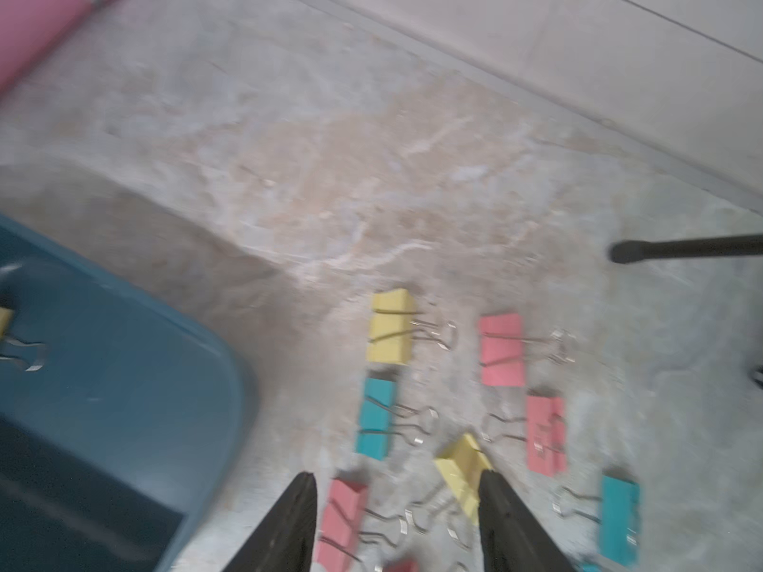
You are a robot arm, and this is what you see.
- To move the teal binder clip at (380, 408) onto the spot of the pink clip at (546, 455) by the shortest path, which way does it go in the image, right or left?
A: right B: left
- A
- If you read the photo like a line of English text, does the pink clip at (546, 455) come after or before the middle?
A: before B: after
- B
